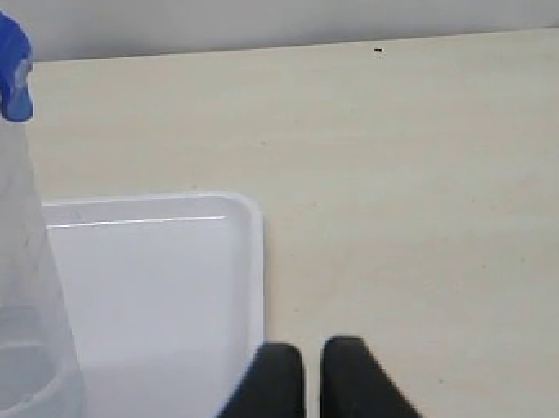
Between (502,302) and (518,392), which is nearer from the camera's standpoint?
(518,392)

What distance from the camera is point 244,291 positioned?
1.356ft

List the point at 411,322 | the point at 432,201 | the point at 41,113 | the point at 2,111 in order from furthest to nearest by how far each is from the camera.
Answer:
the point at 41,113, the point at 432,201, the point at 411,322, the point at 2,111

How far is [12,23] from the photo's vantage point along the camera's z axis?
26.5 cm

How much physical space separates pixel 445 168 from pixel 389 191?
0.145 ft

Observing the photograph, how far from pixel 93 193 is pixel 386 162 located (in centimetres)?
18.7

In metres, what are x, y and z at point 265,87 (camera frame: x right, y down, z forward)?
(-0.011, -0.094, 0.624)

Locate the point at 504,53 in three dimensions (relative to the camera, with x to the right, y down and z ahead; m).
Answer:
(0.182, -0.126, 0.655)

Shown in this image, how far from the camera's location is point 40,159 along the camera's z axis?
0.547 metres

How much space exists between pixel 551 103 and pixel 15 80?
42.5 centimetres

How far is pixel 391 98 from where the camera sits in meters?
0.594

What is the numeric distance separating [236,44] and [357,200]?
0.251 metres

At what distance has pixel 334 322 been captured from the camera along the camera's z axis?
39.4cm

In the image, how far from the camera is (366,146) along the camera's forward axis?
0.538 m

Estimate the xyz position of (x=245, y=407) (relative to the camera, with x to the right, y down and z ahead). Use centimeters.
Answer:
(-0.4, 2.3, 9.3)

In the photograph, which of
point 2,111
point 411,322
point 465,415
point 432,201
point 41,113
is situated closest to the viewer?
point 2,111

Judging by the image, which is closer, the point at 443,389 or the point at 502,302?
the point at 443,389

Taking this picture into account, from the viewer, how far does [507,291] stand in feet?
1.336

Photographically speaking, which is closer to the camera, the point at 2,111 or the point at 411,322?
the point at 2,111

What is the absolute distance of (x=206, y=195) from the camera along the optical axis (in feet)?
1.551

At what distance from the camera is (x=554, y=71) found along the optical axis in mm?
621

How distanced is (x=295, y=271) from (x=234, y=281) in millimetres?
33

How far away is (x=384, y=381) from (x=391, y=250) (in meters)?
0.345
